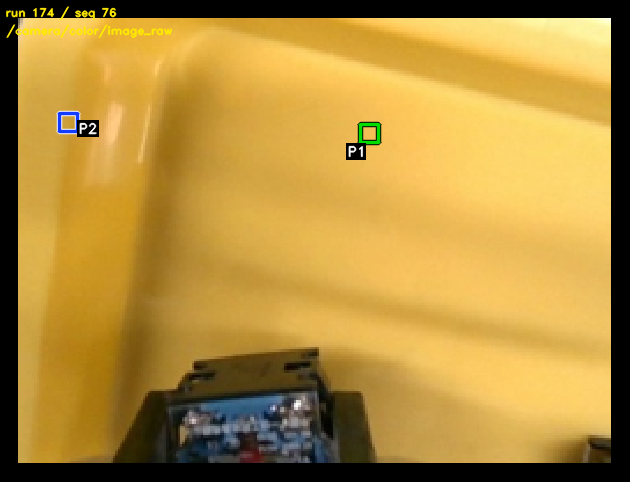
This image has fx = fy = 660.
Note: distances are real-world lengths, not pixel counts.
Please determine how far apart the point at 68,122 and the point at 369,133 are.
Straight line: 7.0 cm.
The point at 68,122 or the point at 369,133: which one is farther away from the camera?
The point at 369,133, it's more distant.
